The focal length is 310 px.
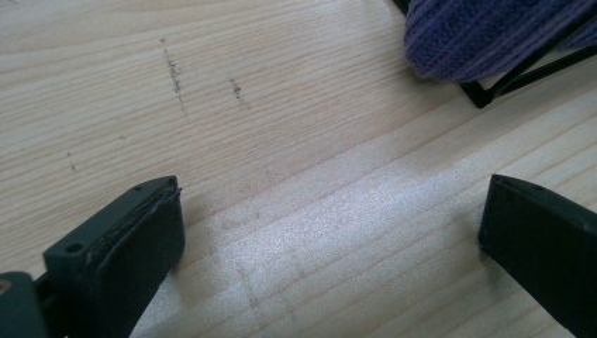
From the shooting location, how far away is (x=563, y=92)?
0.386ft

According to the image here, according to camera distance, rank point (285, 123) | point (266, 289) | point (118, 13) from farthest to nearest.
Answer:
1. point (118, 13)
2. point (285, 123)
3. point (266, 289)

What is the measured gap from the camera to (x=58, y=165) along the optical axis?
0.360 ft

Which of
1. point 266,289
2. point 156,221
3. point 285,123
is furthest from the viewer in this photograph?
point 285,123

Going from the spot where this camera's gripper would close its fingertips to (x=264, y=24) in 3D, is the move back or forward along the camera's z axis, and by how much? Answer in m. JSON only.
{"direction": "forward", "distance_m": 0.019}

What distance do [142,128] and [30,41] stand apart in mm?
71

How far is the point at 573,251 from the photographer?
0.060 meters

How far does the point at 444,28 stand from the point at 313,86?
0.050 meters

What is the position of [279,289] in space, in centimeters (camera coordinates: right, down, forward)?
(-0.6, 3.7, 9.3)

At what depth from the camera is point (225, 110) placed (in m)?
0.117

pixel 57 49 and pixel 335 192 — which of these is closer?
pixel 335 192

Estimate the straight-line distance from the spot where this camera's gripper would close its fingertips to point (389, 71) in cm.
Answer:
5.5

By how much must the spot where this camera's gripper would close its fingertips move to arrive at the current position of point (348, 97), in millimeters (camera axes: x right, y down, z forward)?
(10, -35, 5)

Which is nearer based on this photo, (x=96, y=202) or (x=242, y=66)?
(x=96, y=202)

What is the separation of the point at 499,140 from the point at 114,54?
156mm

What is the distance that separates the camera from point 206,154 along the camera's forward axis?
0.363 ft

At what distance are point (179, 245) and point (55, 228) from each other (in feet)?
0.148

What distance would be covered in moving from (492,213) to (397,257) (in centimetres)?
3.0

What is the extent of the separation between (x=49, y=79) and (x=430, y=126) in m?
0.152

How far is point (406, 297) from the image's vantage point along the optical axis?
9.1 cm

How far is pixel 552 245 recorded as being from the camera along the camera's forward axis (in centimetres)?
6.5

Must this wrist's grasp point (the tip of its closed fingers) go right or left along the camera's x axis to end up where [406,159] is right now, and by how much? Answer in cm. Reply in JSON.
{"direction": "right", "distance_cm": 2.9}

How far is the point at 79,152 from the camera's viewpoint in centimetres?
11.1

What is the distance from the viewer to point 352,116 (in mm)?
115

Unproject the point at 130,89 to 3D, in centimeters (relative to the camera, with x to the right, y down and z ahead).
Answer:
(-6.7, -3.2, 12.1)

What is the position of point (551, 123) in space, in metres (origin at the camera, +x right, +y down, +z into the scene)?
(0.094, -0.017, 0.113)

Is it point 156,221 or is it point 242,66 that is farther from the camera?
point 242,66
